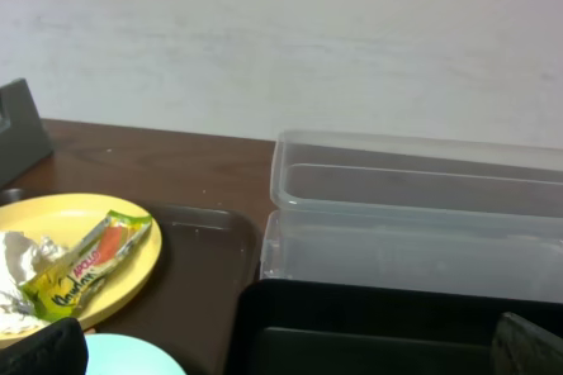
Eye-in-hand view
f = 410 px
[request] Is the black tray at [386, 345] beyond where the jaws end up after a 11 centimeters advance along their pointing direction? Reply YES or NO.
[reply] YES
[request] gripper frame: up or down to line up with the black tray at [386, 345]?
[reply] Down
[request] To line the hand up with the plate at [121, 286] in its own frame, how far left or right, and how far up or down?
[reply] Left by 12.8 centimeters; down by 12.5 centimeters
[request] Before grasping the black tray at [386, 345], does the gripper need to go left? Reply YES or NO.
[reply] NO
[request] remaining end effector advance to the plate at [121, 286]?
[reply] Around 19.6 centimeters
